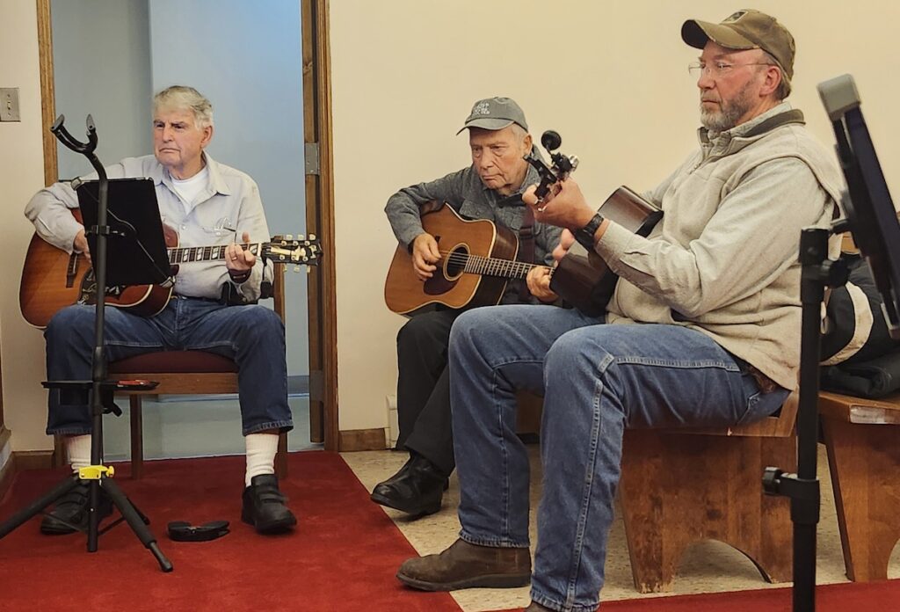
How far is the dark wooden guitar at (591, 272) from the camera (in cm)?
210.7
